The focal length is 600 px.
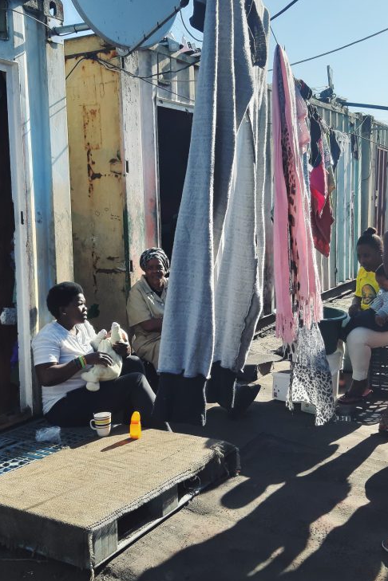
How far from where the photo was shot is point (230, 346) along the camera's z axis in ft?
10.1

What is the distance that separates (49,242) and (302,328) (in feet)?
6.10

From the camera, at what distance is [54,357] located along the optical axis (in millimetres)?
3758

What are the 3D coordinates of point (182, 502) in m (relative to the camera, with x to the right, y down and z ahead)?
(-0.06, 1.14, 3.29)

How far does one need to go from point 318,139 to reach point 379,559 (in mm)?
4002

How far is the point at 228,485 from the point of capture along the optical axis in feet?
11.6

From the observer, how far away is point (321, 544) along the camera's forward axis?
2918 millimetres

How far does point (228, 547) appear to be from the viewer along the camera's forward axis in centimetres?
291

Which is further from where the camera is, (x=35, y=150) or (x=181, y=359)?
(x=35, y=150)

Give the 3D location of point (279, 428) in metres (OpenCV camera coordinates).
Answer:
(0.64, 1.03, 4.51)

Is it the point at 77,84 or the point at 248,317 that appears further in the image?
the point at 77,84

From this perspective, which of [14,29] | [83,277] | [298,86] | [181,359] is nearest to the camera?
[181,359]

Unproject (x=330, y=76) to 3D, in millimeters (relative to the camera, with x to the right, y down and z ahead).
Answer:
(1912, -2988, 8211)

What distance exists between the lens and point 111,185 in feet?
17.2

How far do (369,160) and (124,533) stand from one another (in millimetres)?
9178

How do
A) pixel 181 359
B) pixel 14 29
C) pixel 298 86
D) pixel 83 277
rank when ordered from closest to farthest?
1. pixel 181 359
2. pixel 14 29
3. pixel 298 86
4. pixel 83 277

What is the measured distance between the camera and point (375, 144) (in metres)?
11.0

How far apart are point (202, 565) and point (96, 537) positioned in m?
0.51

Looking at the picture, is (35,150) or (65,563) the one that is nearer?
(65,563)

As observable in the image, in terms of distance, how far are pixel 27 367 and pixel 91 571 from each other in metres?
1.84

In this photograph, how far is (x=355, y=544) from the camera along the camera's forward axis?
2901mm

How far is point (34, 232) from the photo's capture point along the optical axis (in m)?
4.13

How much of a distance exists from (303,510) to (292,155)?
2027 mm
